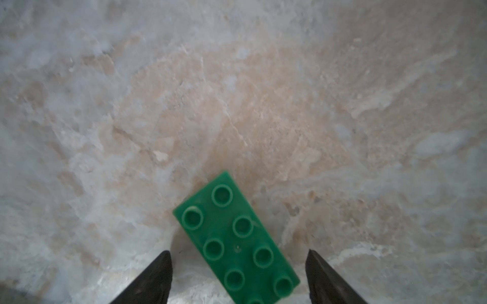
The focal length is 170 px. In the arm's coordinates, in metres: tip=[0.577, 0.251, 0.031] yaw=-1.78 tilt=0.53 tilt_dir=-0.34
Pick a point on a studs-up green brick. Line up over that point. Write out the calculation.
Studs-up green brick: pixel (217, 217)
Going straight down, the gripper lands at: (237, 258)
Offset right in the image ≈ -0.011 m
Offset up in the image ≈ 0.024 m
Image right, in the arm's axes = (cos(yaw), sin(yaw)) = (cos(-1.78), sin(-1.78)) = (-0.208, -0.978)
Image up, in the arm's axes = (-sin(yaw), cos(yaw)) = (0.978, -0.208)
Move = offset right × image right + offset up × image up = -0.011 × (-0.208, -0.978) + 0.024 × (0.978, -0.208) = (0.026, 0.006) m
New position = tip + move = (0.577, 0.251) + (0.026, 0.006) = (0.603, 0.257) m
Distance to move = √(0.026² + 0.006²) = 0.027 m
Lined up before the move (within 0.02 m)? 0.027 ≥ 0.02, so no
